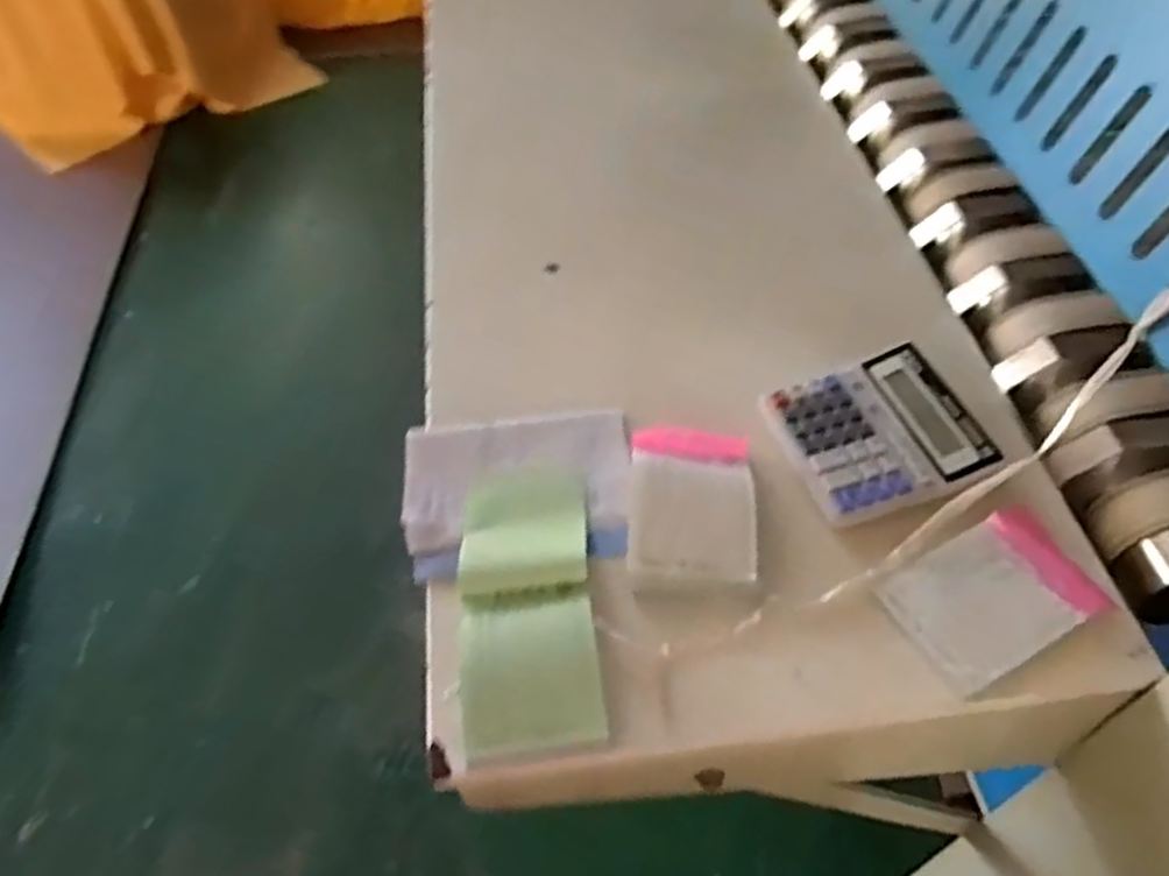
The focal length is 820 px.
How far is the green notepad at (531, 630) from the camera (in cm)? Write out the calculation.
Endpoints: (508, 473), (535, 751)
Actual size ≈ 23.0 cm
Apparent size = √((535 − 508)² + (751 − 473)²) = 279 px
Distance = focal length × actual size ÷ apparent size = 820 × 23.0 ÷ 279 = 67.6 cm
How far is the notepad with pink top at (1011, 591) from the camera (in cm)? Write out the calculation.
Endpoints: (915, 646), (1064, 554)
Actual size ≈ 13.9 cm
Apparent size = √((1064 − 915)² + (646 − 554)²) = 175 px
Distance = focal length × actual size ÷ apparent size = 820 × 13.9 ÷ 175 = 65.1 cm
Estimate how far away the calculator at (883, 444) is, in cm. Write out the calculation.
Endpoints: (762, 401), (1003, 457)
Actual size ≈ 22.4 cm
Apparent size = √((1003 − 762)² + (457 − 401)²) = 247 px
Distance = focal length × actual size ÷ apparent size = 820 × 22.4 ÷ 247 = 74.4 cm
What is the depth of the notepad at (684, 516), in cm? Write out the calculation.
Endpoints: (692, 428), (692, 586)
Actual size ≈ 13.7 cm
Apparent size = 586 − 428 = 158 px
Distance = focal length × actual size ÷ apparent size = 820 × 13.7 ÷ 158 = 71.1 cm
